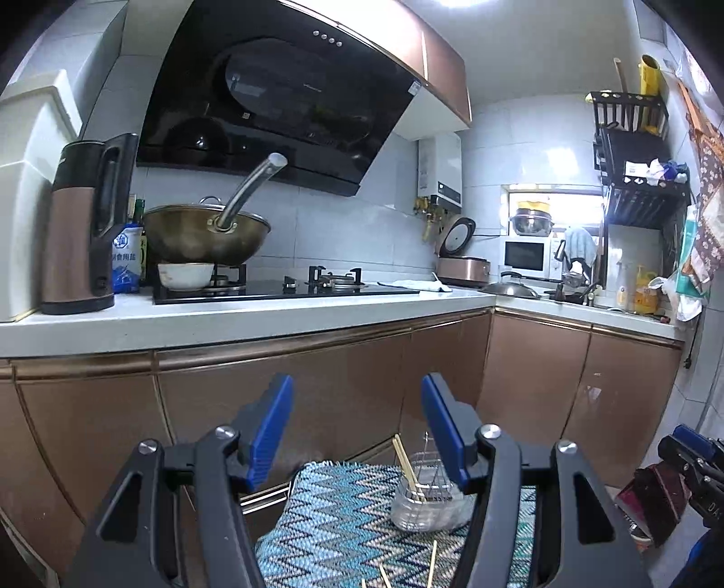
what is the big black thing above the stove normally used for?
sucking up cooking smoke and smells
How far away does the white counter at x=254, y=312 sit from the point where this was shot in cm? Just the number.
39
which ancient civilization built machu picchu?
the inca
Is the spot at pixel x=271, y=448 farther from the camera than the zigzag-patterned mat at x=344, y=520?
no
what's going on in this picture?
a black gripper with blue pads is in a kitchen, in front of a clear basket and some loose sticks on a patterned cloth, with a counter and stove behind.
